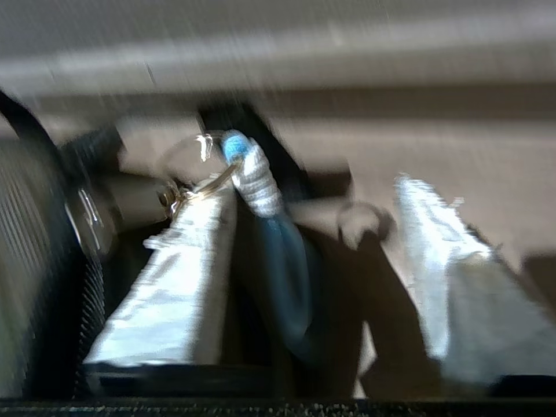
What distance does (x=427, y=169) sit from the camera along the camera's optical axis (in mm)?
212

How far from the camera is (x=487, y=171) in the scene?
7.79 inches

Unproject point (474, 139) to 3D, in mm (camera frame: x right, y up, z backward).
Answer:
(107, 38, -202)

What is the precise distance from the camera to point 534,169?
0.188 meters

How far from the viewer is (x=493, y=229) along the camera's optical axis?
7.58 inches

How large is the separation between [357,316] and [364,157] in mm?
89

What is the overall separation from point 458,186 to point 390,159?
1.56 inches

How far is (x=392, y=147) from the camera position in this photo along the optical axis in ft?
0.701

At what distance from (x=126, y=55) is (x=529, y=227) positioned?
25.9cm

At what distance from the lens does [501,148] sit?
0.643ft

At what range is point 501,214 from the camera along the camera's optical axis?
19.2 centimetres

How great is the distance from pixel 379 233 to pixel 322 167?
2.04 inches

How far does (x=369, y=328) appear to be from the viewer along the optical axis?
0.198 metres

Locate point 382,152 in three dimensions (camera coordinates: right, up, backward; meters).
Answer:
(0.060, 0.033, -0.214)

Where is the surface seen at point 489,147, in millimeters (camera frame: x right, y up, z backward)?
(114, 33, -198)

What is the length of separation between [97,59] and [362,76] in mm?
182

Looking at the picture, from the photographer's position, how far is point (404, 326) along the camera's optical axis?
0.633ft

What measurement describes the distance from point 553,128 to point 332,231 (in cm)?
12.5
